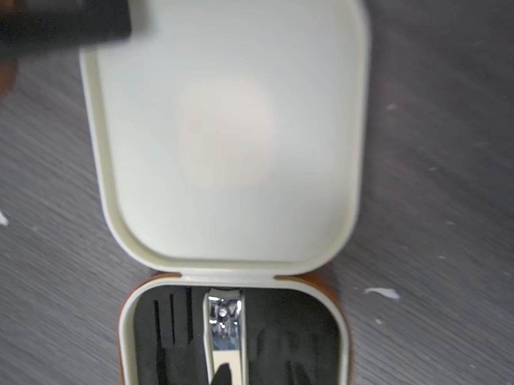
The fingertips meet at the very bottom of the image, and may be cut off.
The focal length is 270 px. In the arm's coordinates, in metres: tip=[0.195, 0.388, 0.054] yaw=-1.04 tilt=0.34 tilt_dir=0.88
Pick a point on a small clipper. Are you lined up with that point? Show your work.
Small clipper: at (223, 302)
Spot straight below the gripper: (279, 329)
Offset right in the image ≈ -0.026 m
Offset up in the image ≈ 0.012 m
Image right, in the arm's axes = (cos(yaw), sin(yaw)) = (cos(-1.04), sin(-1.04)) = (0.506, -0.862)
Image up, in the arm's axes = (-sin(yaw), cos(yaw)) = (0.862, 0.506)
Move = offset right × image right + offset up × image up = -0.026 × (0.506, -0.862) + 0.012 × (0.862, 0.506) = (-0.003, 0.028) m
Target = tip + move = (0.195, 0.388) + (-0.003, 0.028) = (0.192, 0.416) m
Distance to move = √((-0.003)² + 0.028²) = 0.028 m
Lined up (within 0.02 m)? 0.028 ≥ 0.02, so no
